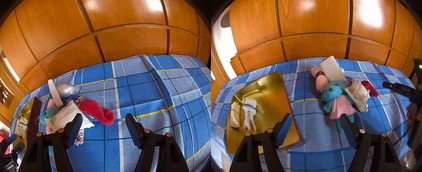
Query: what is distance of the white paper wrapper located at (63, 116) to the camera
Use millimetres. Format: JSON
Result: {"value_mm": 168}
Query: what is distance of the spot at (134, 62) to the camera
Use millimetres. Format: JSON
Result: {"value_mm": 300}
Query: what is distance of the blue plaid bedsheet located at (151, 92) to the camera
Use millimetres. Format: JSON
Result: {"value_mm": 201}
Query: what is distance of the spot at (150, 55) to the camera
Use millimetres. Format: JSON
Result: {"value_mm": 297}
